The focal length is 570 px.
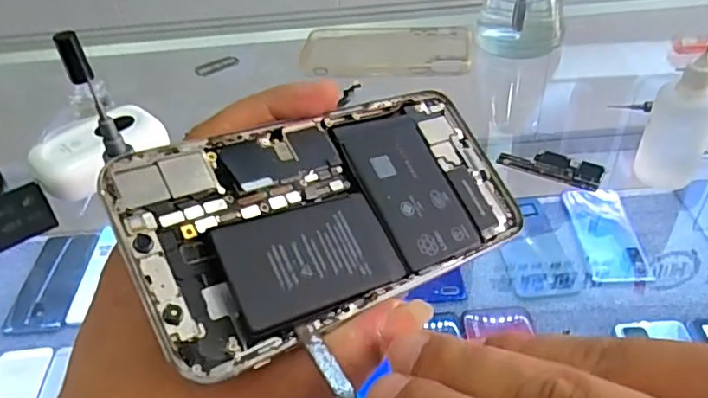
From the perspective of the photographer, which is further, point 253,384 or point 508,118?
point 508,118

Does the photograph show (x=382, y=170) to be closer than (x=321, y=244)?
No

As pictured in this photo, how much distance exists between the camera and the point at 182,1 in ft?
5.067

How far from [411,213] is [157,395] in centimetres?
9.9

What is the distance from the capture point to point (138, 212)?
0.527 feet

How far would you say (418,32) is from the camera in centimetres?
54.3

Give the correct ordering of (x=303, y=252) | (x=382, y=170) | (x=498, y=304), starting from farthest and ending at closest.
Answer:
(x=498, y=304), (x=382, y=170), (x=303, y=252)

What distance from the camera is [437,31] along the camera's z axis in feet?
1.776

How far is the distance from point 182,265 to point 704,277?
649 millimetres

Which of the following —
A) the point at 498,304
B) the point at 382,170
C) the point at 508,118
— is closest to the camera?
the point at 382,170

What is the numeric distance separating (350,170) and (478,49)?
1.196ft

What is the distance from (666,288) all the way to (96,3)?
4.751 ft

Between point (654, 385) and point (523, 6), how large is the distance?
1.441ft

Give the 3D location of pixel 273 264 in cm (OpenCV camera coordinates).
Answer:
(-2.4, 1.9, 16.8)

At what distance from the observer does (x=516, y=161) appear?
1.280 ft

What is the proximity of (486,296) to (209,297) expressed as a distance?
0.527 metres

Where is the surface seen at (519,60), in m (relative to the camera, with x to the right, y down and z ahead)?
(0.155, -0.130, 0.537)

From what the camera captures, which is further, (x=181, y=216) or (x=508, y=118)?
(x=508, y=118)

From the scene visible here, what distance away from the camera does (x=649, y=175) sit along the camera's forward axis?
366 mm

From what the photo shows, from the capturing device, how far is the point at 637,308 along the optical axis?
24.60 inches

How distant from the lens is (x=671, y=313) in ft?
2.018

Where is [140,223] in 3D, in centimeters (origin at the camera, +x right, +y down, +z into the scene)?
(-5.9, 0.7, 15.9)

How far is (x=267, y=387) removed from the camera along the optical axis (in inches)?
6.34
